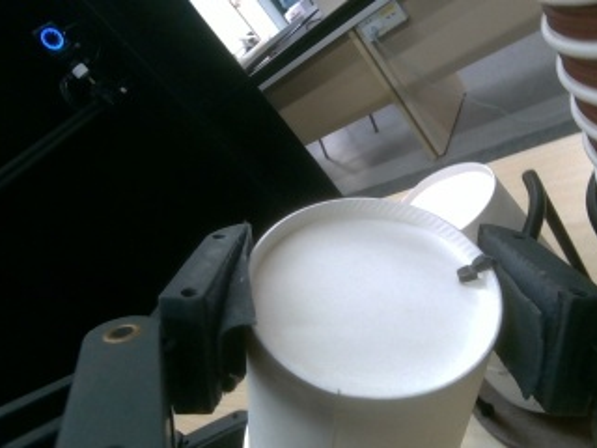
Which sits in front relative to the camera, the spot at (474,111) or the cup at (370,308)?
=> cup at (370,308)
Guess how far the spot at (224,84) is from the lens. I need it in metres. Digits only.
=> 1.32
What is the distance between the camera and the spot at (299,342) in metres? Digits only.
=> 0.08
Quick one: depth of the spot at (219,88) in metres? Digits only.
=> 1.34
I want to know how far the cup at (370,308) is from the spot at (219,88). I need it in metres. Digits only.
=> 1.36
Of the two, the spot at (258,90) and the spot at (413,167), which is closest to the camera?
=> spot at (258,90)
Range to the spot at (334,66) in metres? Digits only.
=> 1.66
